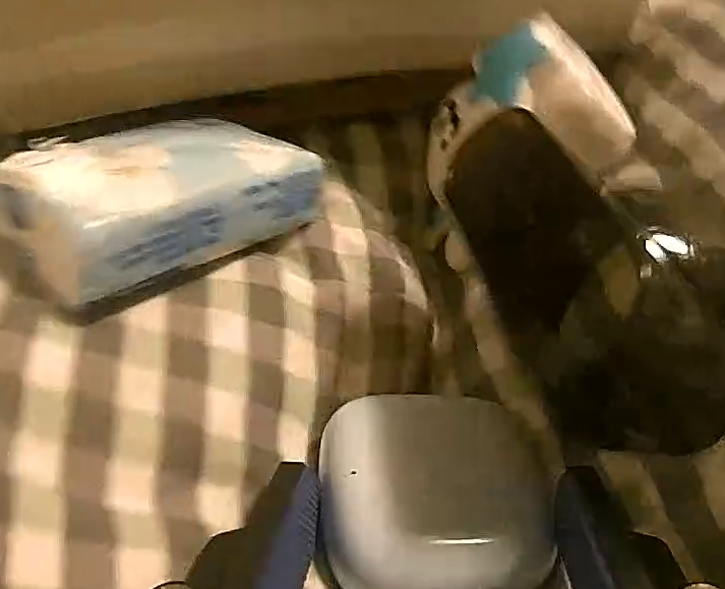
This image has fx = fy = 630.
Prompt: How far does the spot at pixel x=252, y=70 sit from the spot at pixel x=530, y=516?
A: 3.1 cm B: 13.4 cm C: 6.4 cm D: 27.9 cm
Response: B

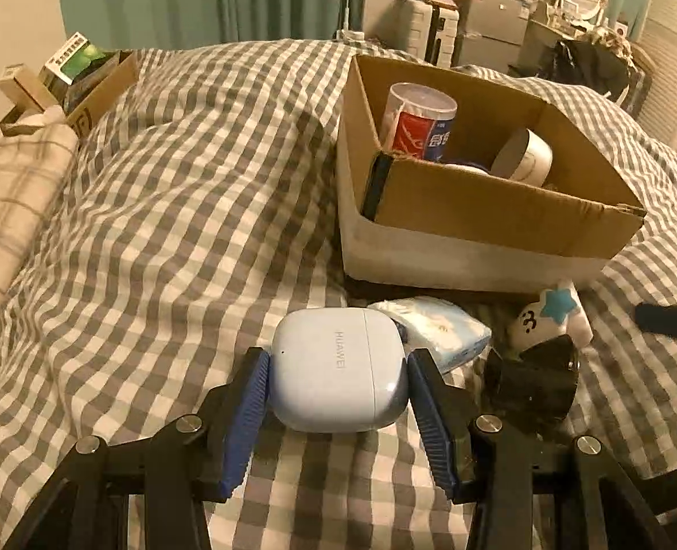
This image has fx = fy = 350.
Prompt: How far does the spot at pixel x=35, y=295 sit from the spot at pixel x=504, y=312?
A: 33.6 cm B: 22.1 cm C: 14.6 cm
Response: A

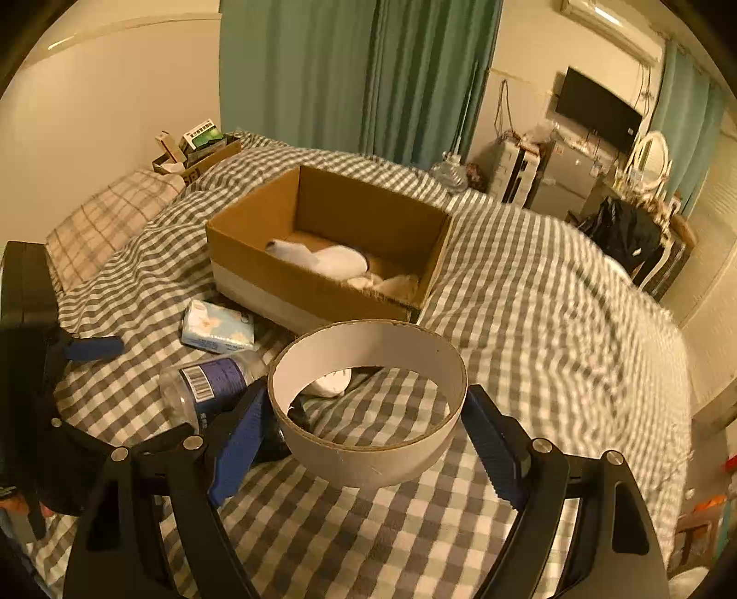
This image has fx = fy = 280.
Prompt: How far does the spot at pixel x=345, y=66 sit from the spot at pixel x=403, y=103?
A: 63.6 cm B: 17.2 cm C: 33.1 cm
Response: A

